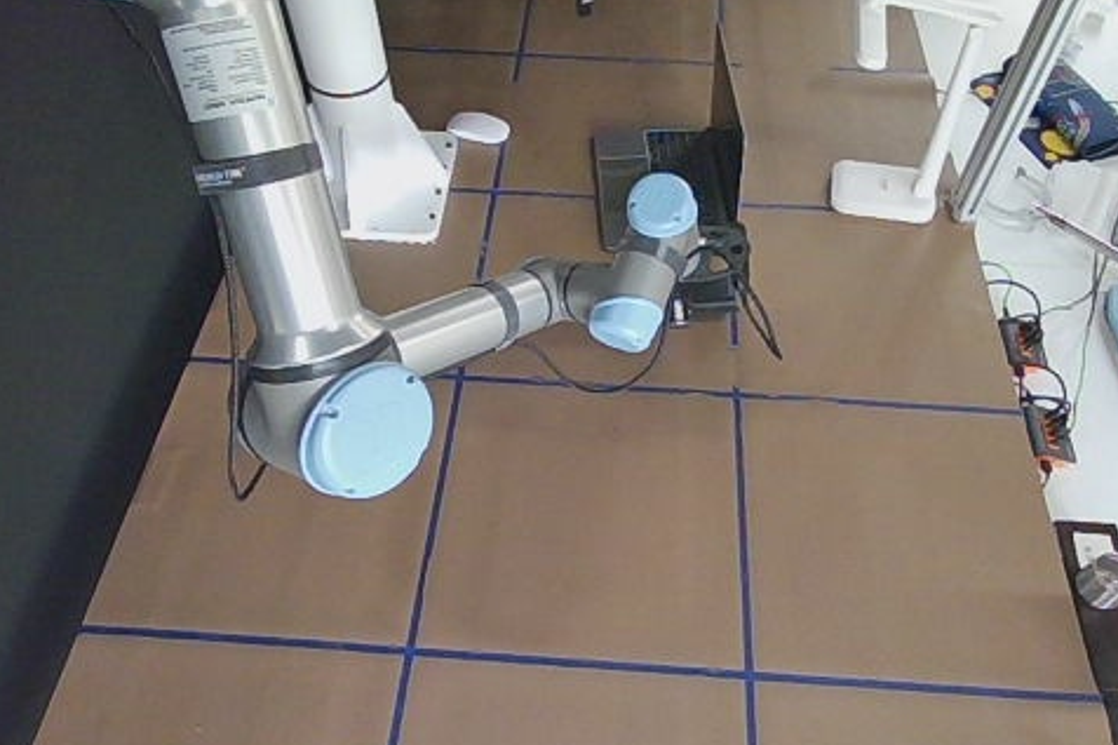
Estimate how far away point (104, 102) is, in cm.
113.2
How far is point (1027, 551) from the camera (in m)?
1.096
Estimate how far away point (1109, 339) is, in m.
1.421
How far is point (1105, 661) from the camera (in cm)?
105.1
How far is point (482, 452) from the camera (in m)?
1.184
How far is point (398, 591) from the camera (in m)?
1.066
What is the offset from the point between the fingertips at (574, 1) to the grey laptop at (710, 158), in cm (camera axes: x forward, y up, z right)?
9.3, -23.2, 23.8
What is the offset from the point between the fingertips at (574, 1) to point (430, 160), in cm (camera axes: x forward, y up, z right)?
2.1, -25.6, -23.9
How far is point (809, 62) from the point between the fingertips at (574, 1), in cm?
54.1
